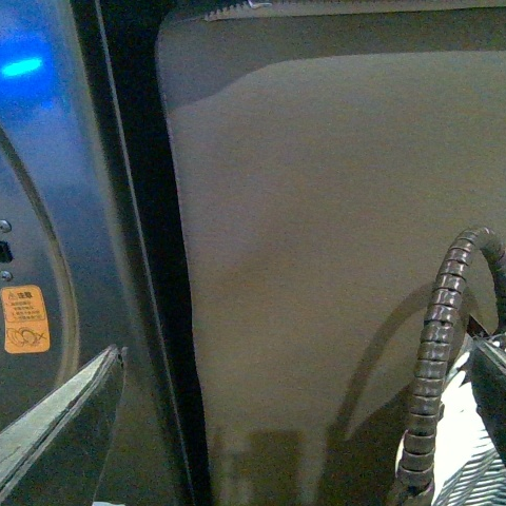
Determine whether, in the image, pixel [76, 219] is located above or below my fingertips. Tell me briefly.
In the image, pixel [76, 219] is above the fingertips.
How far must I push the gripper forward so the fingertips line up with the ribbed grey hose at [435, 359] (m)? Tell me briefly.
About 0.039 m.
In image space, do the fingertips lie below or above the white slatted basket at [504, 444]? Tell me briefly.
In the camera image, the fingertips are above the white slatted basket at [504, 444].
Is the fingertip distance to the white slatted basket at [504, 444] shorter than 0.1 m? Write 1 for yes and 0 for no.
1
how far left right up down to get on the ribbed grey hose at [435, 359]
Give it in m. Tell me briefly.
0.060 m to the right and 0.040 m down.
